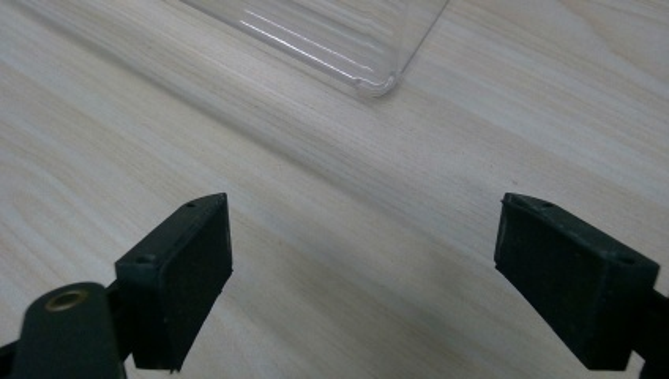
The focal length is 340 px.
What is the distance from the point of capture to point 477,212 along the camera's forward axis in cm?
12.8

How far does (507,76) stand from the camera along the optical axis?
14.2cm

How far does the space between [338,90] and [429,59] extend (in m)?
0.042

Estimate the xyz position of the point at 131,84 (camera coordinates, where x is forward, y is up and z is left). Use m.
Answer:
(0.154, 0.047, 0.091)

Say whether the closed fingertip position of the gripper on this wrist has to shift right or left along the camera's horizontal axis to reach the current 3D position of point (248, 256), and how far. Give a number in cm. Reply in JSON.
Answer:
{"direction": "left", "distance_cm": 4.1}

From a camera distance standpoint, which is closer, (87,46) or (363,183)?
(363,183)

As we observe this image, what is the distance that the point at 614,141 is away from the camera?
131 millimetres

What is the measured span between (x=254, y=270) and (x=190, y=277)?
2.30 inches

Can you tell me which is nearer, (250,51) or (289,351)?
(289,351)

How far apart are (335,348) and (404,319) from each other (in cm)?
2.6

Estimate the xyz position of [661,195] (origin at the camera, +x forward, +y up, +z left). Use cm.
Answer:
(12.5, -0.2, -12.0)

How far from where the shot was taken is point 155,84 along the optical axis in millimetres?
153

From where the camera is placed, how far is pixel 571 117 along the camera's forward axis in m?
0.135

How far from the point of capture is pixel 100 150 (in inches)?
5.77

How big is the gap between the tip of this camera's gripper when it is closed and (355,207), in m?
0.019

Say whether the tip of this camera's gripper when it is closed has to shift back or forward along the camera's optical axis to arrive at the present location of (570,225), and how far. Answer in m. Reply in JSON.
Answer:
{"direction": "back", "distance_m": 0.039}

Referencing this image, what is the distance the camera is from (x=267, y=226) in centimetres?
13.2

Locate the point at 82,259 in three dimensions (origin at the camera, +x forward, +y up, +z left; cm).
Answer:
(13.4, -2.8, 9.9)

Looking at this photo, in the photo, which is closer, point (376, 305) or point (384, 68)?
point (376, 305)

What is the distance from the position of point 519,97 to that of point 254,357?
0.143 metres

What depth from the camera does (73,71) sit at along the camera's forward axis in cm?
15.8

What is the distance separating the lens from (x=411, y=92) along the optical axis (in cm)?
14.3

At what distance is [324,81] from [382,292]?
0.089 meters

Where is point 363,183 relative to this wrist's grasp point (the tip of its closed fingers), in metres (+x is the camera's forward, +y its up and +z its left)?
(0.022, 0.009, -0.003)

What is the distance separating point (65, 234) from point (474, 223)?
0.161 metres
